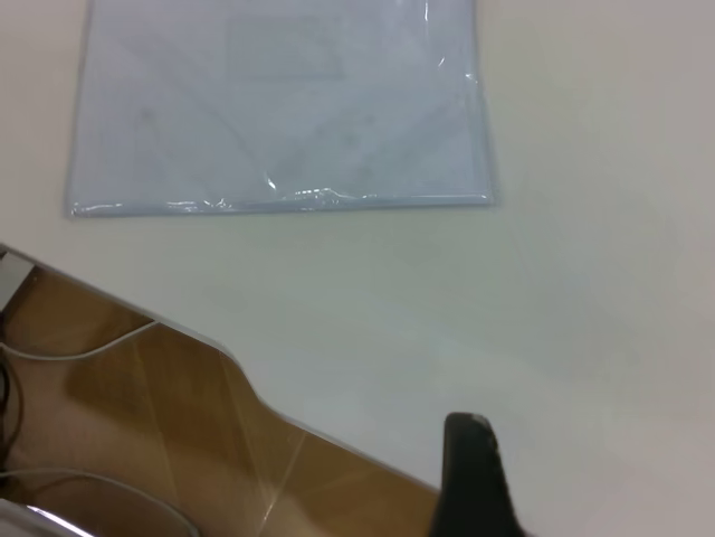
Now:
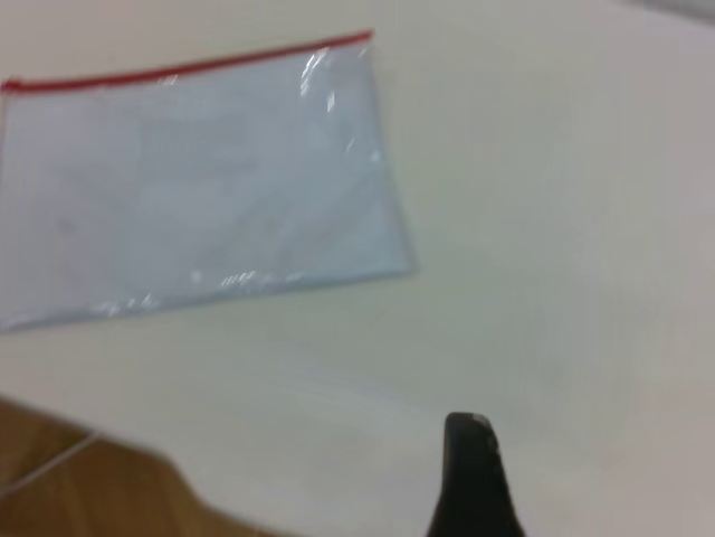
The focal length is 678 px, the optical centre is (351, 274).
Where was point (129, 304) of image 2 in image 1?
[204, 205]
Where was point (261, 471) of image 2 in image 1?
[317, 383]
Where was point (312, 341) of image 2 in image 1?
[379, 263]
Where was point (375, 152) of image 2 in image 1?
[469, 71]
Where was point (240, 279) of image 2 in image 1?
[316, 191]
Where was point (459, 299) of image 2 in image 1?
[537, 237]
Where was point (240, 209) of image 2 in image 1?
[321, 119]
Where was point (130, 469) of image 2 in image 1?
[193, 353]
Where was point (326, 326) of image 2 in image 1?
[395, 249]
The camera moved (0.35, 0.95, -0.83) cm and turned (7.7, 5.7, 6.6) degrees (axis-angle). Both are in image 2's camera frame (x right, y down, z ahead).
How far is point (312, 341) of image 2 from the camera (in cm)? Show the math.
Match in image 1: (379, 263)
Lens distortion: small
Corrected for the turn = (379, 263) rotated by (-7.7, -5.7, -6.6) degrees = (315, 355)
Parallax in y = 355 − 341 = 14 px
Pixels from centre = 355 − 274 = 81 px
Depth = (focal length × move down − pixels from centre × move ahead) ÷ parallax = (678 × 0.95 − 81 × (-0.83)) ÷ 14 = (644.1 − (-67.23)) ÷ 14 = 711.33 ÷ 14 = 50.8 cm
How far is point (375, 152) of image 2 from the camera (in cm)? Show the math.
Match in image 1: (469, 71)
Lens distortion: small
Corrected for the turn = (469, 71) rotated by (-7.7, -5.7, -6.6) degrees = (380, 161)
Parallax in y = 161 − 152 = 9 px, too small to triangulate
Estimated depth ≈ 58.7 cm
